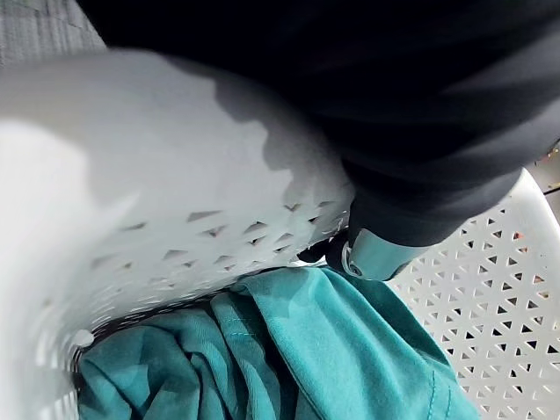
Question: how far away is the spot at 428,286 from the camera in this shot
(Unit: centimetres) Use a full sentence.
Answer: The spot at 428,286 is at a depth of 19.7 centimetres.

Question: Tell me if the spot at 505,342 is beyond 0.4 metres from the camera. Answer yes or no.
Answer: No

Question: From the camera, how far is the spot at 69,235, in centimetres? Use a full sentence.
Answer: In camera coordinates, the spot at 69,235 has a depth of 5.0 centimetres.

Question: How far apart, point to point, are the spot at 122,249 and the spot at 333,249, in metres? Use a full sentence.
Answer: The actual distance between the spot at 122,249 and the spot at 333,249 is close to 0.081 metres.

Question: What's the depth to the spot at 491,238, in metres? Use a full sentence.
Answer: The camera is separated from the spot at 491,238 by 0.169 metres.

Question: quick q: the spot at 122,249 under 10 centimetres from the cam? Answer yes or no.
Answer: Yes

